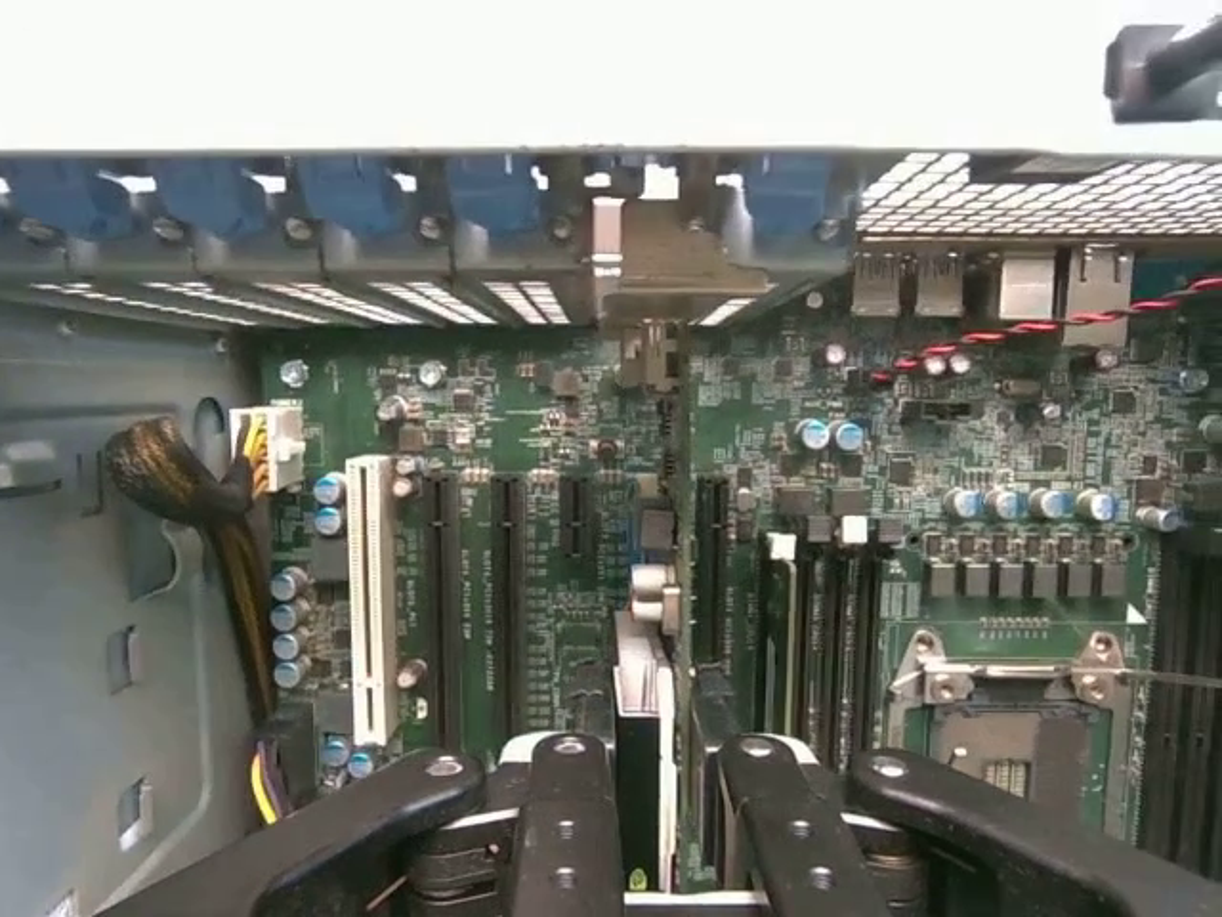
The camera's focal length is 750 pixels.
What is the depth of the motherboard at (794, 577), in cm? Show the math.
Real span ≈ 27.5 cm
Edges: (276, 632), (1165, 538)
Apparent span = √((1165 - 276)² + (632 - 538)²) = 894 px
Depth = focal length × real span / apparent span = 750 × 27.5 / 894 = 23.1 cm
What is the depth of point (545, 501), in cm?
22.9
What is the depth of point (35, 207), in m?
0.104
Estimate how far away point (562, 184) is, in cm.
11.4
